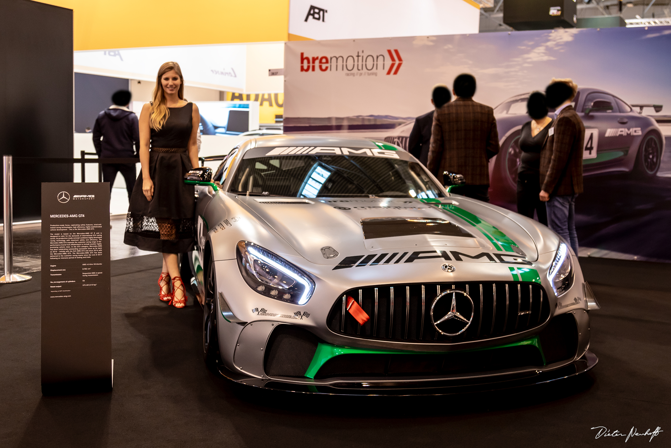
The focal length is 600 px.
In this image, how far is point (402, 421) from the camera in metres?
2.42

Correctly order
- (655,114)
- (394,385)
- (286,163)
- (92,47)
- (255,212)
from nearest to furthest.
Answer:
(394,385) → (255,212) → (286,163) → (655,114) → (92,47)

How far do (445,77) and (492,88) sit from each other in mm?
583

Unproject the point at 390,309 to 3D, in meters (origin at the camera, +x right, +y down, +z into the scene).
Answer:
(0.21, 0.34, 2.33)

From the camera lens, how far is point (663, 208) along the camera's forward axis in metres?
6.46

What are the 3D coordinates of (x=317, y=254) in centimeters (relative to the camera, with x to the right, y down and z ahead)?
(-7, 13, 248)

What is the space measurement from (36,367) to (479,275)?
2207mm

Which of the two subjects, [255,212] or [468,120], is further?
[468,120]

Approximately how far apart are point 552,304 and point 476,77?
198 inches

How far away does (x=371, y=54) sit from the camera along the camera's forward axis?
24.6 feet

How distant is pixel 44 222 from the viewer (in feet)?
8.20

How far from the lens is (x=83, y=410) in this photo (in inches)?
97.3

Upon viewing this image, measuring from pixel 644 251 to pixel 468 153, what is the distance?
9.42 feet

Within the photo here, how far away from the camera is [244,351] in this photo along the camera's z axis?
93.7 inches

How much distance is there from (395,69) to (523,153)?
2321mm

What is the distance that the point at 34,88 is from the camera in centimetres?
830

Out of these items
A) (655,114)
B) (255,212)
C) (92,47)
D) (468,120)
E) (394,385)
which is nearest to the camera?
(394,385)

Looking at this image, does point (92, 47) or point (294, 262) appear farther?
point (92, 47)

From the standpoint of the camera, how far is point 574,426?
7.89 feet

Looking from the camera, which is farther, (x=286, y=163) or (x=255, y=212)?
(x=286, y=163)

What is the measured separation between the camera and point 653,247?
21.5 ft

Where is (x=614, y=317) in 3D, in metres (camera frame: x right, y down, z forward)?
(1.98, 0.66, 4.23)

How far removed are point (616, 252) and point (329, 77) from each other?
13.3ft
